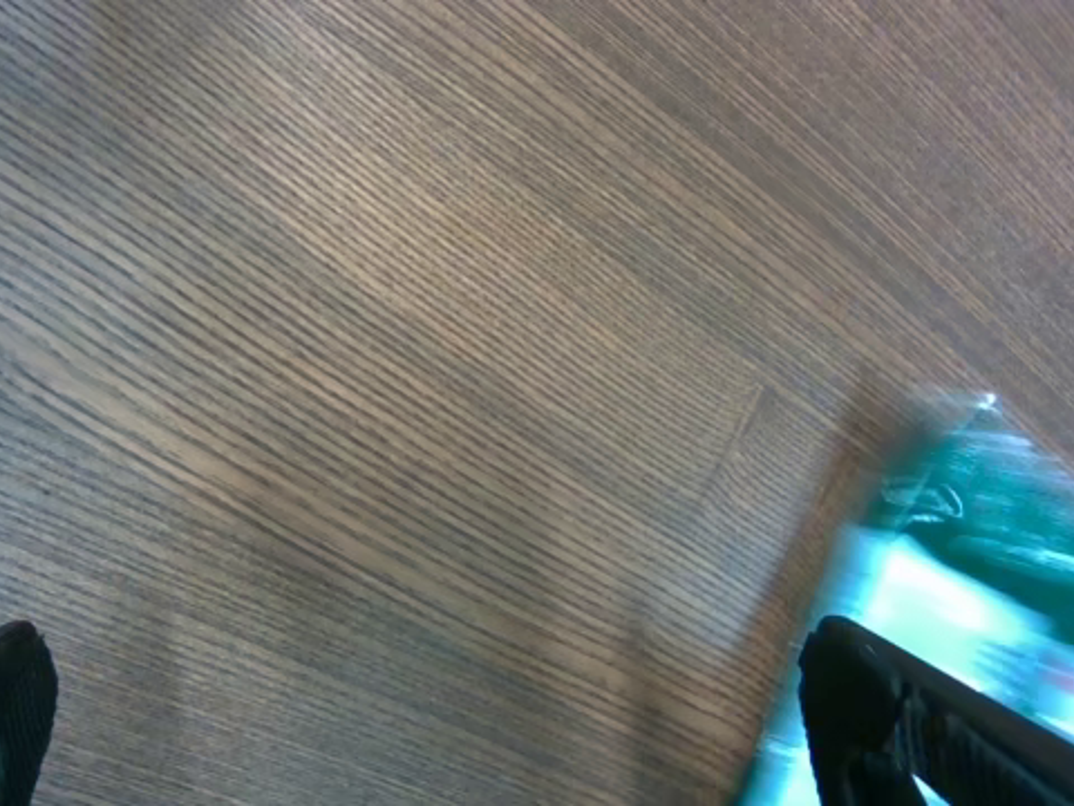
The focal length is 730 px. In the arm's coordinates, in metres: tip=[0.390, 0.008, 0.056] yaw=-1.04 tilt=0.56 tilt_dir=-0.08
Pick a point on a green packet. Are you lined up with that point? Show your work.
Green packet: at (978, 572)
Where the gripper would land: (322, 556)
Offset right in the picture ≈ 0.204 m
Offset up in the picture ≈ -0.016 m
Picture right, in the arm's axes = (cos(yaw), sin(yaw)) = (cos(-1.04), sin(-1.04)) = (0.506, -0.862)
Picture up, in the arm's axes = (-sin(yaw), cos(yaw)) = (0.862, 0.506)
Move = offset right · picture right + offset up · picture up = 0.204 · (0.506, -0.862) + (-0.016) · (0.862, 0.506) = (0.089, -0.184) m
Goal = tip + move = (0.390, 0.008) + (0.089, -0.184) = (0.479, -0.176) m
Length of the move = √(0.089² + (-0.184)²) = 0.204 m
Lined up (within 0.02 m)? 0.204 ≥ 0.02, so no
